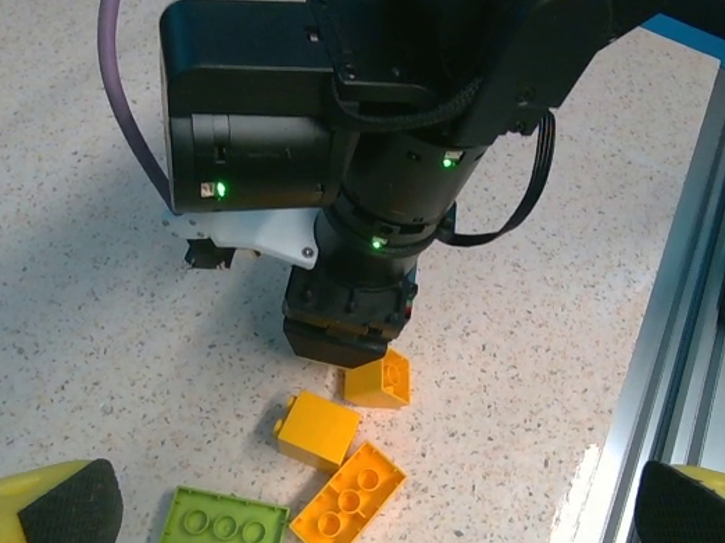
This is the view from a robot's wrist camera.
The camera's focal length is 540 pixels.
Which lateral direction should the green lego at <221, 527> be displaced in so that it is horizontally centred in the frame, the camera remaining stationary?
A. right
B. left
A.

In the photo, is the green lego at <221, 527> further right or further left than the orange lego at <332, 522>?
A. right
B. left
B.

